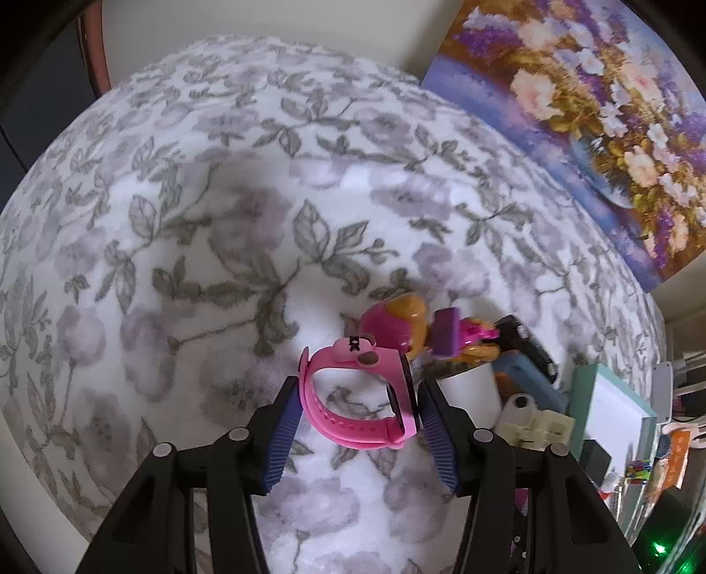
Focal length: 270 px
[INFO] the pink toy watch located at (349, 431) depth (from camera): 4.9 in
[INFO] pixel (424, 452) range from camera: 6.3 in
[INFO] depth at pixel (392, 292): 7.3 in
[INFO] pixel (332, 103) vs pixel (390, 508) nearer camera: pixel (390, 508)
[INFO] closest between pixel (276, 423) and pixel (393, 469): pixel (276, 423)
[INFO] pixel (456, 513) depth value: 5.9 in
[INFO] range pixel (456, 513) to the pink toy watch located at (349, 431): 4.8 in
